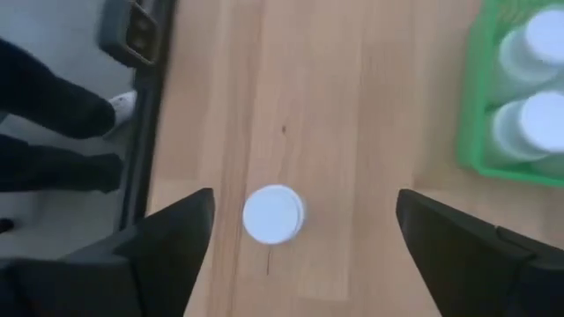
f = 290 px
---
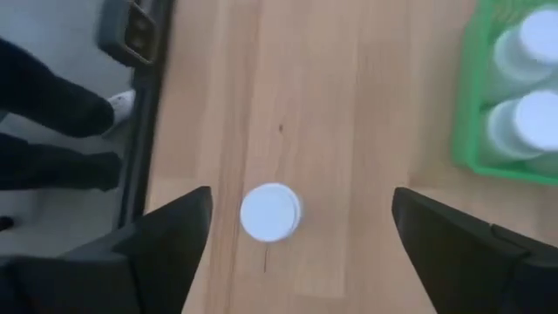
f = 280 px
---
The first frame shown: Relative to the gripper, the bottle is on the right.
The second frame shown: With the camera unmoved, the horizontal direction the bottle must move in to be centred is left.
